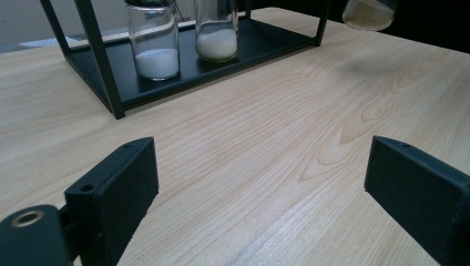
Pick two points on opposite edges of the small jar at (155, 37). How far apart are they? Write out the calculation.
Actual size ≈ 5.8 cm
Endpoints: (130, 41), (178, 35)
Size in pixels = sqrt((178 - 130)^2 + (41 - 35)^2) = 48 px
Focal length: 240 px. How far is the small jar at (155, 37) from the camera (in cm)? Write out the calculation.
Distance from the camera = focal length * actual size / size in pixels = 240 * 5.8 / 48 = 29.0 cm
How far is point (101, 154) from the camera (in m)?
0.216
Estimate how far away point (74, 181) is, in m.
0.189
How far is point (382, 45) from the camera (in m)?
0.502
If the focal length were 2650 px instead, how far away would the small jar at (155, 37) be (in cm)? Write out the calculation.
Distance from the camera = focal length * actual size / size in pixels = 2650 * 5.8 / 48 = 320.2 cm
